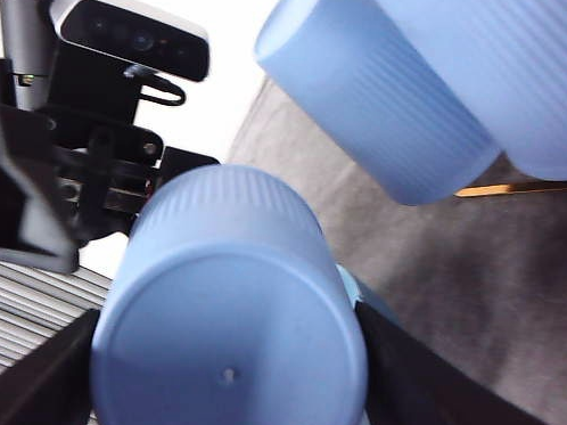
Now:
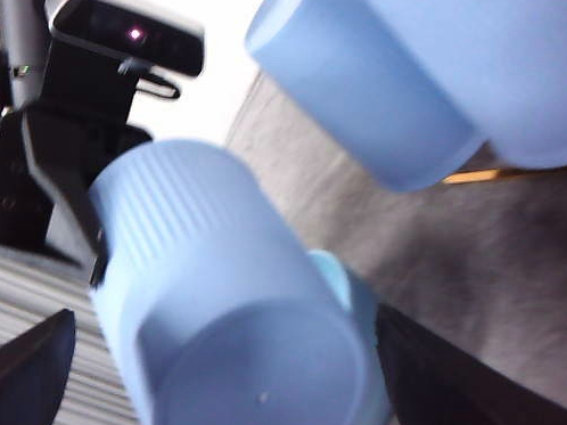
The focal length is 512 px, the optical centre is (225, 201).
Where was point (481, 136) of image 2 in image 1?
[495, 148]
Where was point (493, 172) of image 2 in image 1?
[509, 186]
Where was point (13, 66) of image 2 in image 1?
[17, 74]
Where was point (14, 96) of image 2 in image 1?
[18, 102]
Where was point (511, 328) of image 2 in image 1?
[530, 348]
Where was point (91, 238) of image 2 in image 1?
moved
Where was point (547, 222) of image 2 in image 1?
[565, 238]
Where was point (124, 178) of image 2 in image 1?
moved
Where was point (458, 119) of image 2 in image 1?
[473, 130]
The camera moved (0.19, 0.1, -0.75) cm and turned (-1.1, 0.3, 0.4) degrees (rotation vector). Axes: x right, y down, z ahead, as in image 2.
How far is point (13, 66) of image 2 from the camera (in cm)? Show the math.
In image 1: (17, 74)
Lens distortion: small
Without the rotation = (17, 74) rotated by (1.1, -0.3, -0.4) degrees = (12, 65)
Parallax in x = 12 - 13 = -1 px, too small to triangulate
Depth by eye ≈ 25.4 cm
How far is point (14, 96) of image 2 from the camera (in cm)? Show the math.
In image 1: (18, 102)
Lens distortion: small
Without the rotation = (18, 102) rotated by (1.1, -0.3, -0.4) degrees = (13, 93)
Parallax in y = 93 - 96 = -3 px, too small to triangulate
Depth by eye ≈ 25.8 cm
